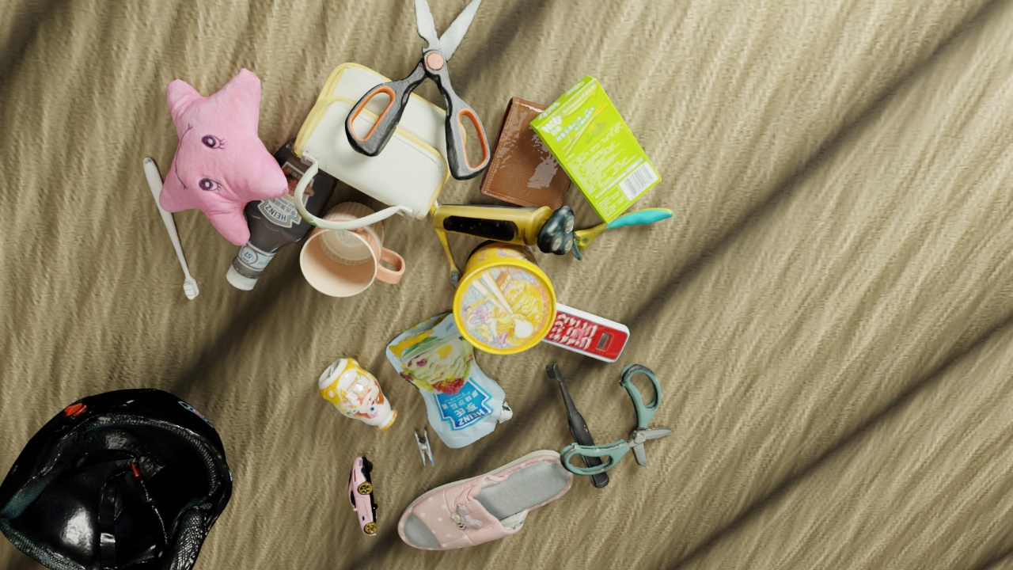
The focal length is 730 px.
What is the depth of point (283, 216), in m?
0.840
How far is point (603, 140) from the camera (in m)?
0.820
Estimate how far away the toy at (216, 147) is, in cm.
80.2
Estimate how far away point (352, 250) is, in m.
0.808
